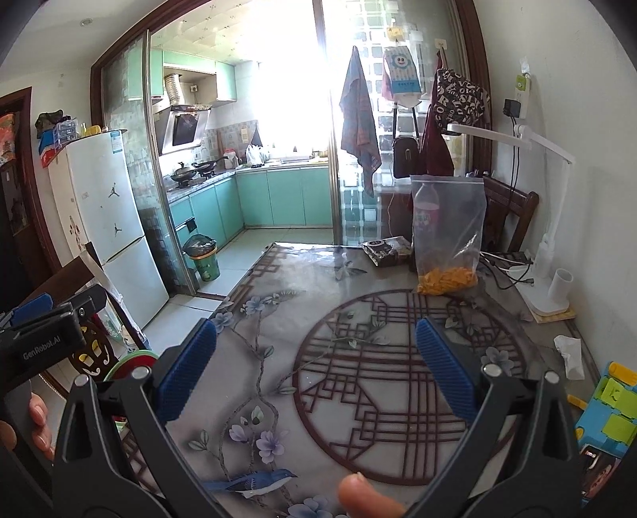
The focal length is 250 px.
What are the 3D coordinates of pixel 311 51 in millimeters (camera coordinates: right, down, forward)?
(-76, -2424, 2283)

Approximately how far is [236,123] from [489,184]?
320.9 centimetres

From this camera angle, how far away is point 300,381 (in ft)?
1.183

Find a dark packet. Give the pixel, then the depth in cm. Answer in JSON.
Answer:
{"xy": [387, 249], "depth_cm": 66.3}

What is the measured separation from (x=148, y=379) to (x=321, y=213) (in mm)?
2747

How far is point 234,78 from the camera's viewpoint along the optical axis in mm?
2645

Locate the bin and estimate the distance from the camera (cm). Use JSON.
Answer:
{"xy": [129, 363], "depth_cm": 47.2}

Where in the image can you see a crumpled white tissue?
[571, 354]

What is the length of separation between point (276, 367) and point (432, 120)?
3.393 feet

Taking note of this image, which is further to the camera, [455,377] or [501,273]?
[501,273]

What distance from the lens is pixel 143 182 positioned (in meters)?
1.492

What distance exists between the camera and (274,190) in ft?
9.110

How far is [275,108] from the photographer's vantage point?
2765 mm

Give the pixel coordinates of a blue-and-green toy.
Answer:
(614, 410)

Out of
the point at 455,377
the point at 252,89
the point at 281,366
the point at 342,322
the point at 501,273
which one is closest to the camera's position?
the point at 455,377

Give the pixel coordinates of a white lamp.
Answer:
[551, 279]

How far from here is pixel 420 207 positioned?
0.492 m

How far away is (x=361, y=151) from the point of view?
1008 millimetres

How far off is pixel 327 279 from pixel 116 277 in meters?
1.567

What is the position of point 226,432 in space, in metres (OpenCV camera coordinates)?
(-0.135, 0.272, 0.271)

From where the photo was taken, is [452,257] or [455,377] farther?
[452,257]

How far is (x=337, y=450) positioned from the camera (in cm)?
24.6
